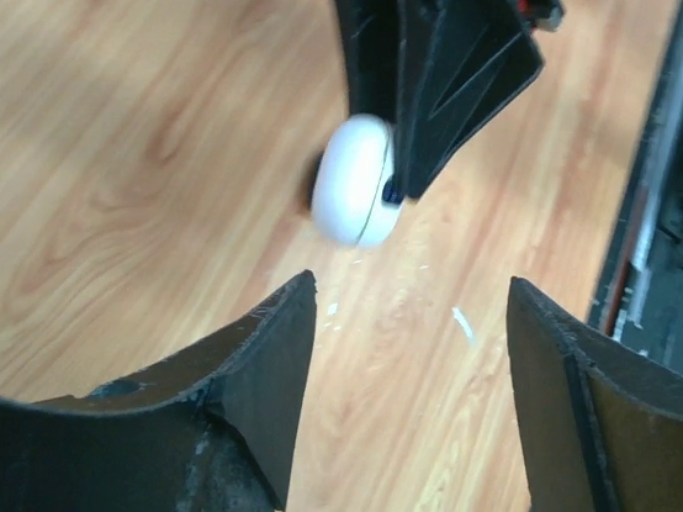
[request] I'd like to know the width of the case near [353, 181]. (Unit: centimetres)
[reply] Around 2.8 centimeters across.
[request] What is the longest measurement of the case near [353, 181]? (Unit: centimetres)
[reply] 5.2 centimeters, roughly.
